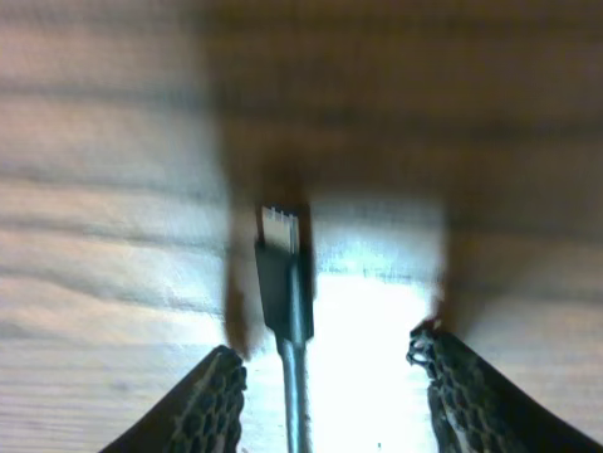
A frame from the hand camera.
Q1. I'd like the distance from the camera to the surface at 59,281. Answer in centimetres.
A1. 9.5 cm

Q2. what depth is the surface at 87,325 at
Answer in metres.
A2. 0.101 m

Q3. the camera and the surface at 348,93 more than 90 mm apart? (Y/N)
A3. N

